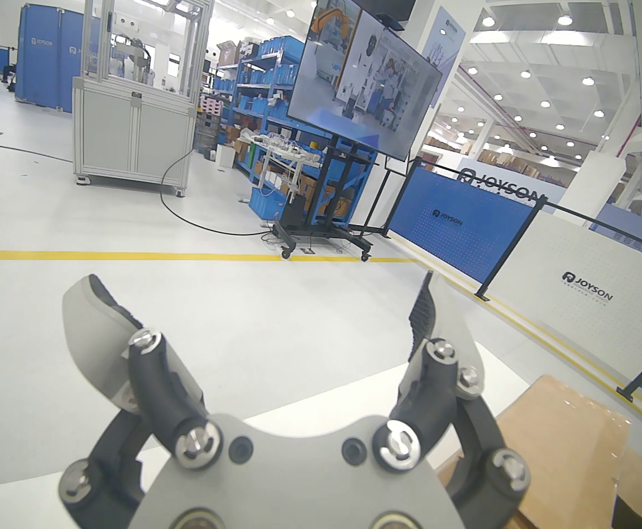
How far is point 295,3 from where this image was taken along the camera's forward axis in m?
4.907

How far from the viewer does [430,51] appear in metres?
2.752

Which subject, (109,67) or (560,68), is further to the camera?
(560,68)

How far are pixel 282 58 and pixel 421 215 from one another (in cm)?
281.8

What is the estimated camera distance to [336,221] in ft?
10.538

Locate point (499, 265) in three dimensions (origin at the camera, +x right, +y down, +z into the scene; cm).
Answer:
(185.7, 1.1, 283.8)

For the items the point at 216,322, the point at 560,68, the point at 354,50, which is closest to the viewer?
the point at 216,322

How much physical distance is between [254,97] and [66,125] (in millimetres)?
2973

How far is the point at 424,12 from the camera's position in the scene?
101.54 inches

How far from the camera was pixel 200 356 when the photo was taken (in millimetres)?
1113

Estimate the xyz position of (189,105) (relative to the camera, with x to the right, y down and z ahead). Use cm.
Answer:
(-124.0, -152.0, 236.4)

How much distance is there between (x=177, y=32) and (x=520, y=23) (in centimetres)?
504.7

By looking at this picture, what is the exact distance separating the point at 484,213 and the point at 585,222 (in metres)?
0.846

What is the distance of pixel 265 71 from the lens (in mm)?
4035

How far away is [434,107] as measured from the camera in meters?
3.147

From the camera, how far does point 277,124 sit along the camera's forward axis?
3674 mm

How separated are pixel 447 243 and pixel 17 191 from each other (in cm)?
412.6

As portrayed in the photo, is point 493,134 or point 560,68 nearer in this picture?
point 560,68

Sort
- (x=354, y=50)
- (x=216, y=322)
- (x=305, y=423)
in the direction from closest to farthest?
(x=305, y=423) → (x=216, y=322) → (x=354, y=50)

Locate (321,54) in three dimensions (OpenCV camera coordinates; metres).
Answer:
(0.010, -1.394, 1.706)

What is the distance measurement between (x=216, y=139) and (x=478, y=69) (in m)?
5.365

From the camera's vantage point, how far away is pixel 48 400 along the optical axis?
70.5cm

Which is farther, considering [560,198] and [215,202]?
[560,198]
